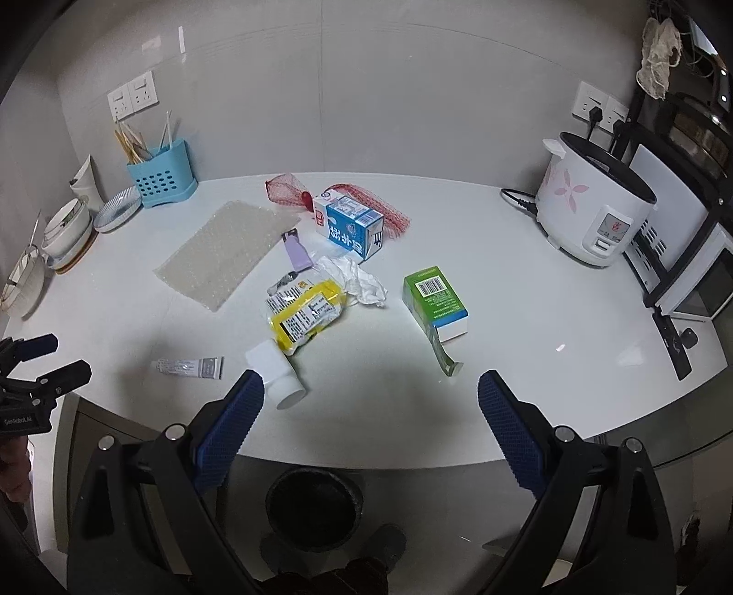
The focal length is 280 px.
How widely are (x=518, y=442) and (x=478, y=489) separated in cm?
113.5

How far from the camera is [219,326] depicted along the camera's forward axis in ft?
1.095

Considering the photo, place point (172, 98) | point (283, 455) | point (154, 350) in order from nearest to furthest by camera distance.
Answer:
point (283, 455)
point (154, 350)
point (172, 98)

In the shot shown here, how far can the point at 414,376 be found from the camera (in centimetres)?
31.0

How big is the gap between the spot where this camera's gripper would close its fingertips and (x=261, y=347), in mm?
191

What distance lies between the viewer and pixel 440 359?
314 mm

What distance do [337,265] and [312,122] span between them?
32.6cm

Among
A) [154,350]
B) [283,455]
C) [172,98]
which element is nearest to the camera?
[283,455]

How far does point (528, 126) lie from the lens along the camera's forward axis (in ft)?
1.453

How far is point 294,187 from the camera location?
0.428 m

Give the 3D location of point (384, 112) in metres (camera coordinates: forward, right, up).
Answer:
(0.457, 0.020, 0.356)

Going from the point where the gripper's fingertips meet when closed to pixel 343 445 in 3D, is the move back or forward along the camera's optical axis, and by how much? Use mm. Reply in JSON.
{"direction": "forward", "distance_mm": 131}

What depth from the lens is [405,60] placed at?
0.367m

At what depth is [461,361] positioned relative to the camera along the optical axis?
0.323 metres

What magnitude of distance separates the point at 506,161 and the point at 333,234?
421 millimetres

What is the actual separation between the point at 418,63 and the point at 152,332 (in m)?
0.620

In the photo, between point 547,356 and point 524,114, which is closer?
point 547,356

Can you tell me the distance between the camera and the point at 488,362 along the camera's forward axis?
323mm

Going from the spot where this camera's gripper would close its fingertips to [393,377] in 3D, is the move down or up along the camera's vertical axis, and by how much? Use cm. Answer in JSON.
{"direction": "down", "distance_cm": 5.3}

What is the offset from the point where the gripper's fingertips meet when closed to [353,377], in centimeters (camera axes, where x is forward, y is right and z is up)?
(17.7, -2.3, -5.2)

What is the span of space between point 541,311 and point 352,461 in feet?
1.098

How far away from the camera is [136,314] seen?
1.090 feet

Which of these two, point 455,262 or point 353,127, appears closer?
point 455,262

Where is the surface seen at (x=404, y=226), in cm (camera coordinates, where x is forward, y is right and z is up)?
(45.9, 5.2, 12.0)

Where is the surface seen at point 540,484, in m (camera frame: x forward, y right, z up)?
(0.054, 0.045, -0.051)

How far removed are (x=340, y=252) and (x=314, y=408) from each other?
23.0 cm
